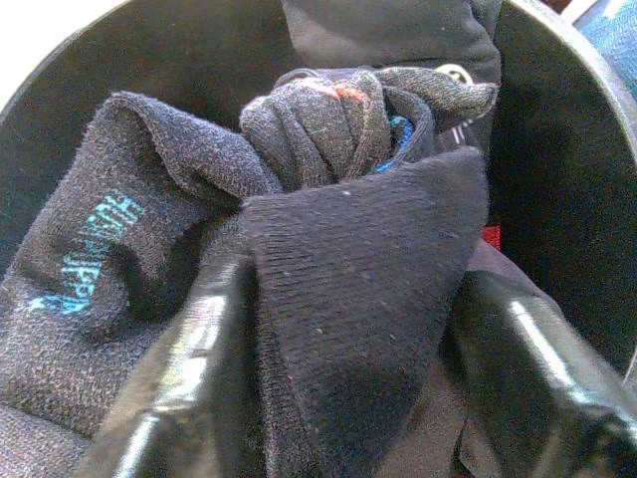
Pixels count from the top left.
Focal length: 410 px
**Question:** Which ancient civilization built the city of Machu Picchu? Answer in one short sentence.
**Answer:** Machu Picchu was built by the Inca.

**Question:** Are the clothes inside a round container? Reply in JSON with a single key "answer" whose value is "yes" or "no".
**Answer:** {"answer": "yes"}

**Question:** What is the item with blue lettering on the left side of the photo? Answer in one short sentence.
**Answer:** It looks like a dark grey sock turned inside out.

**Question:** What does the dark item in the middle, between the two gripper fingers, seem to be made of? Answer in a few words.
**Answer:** Soft knitted fabric

**Question:** From where this photo was taken, how far away is the spot at pixel column 98, row 372? Answer in a sentence.
**Answer:** I'd say 8.9 centimetres.

